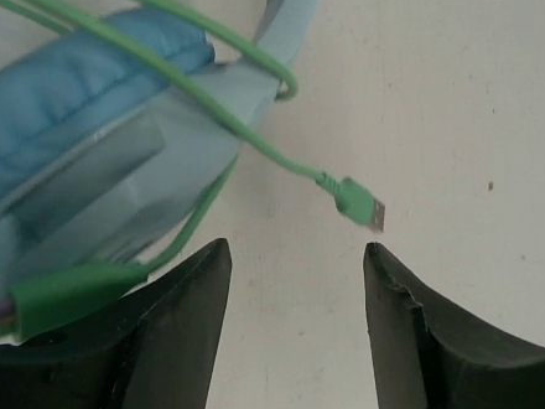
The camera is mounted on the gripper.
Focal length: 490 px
What depth does the camera see the padded earcup located at (31, 145) at?
(a) 101 mm
(b) 47 mm

(a) 101 mm

Work out which of the thicker green sleeve located at (68, 291) and point (281, 125) is closer to the camera.
(a) the thicker green sleeve located at (68, 291)
(b) point (281, 125)

(a) the thicker green sleeve located at (68, 291)

Point (520, 289) and point (196, 48): which one is nearer to the camera?
(a) point (196, 48)
(b) point (520, 289)

(a) point (196, 48)

What distance separates point (409, 198) from the camera?
(a) 950 mm
(b) 548 mm
(c) 182 mm
(d) 316 mm

(d) 316 mm

What is the distance between the camera and point (278, 179)?
(a) 140 mm
(b) 543 mm
(c) 71 mm
(d) 276 mm

(d) 276 mm

Depth of point (183, 200) from the viewer?
(a) 247 mm
(b) 509 mm
(c) 120 mm
(d) 58 mm

(c) 120 mm

For this image, determine the depth of point (437, 312).
(a) 88 mm
(b) 183 mm
(c) 380 mm
(d) 788 mm

(a) 88 mm

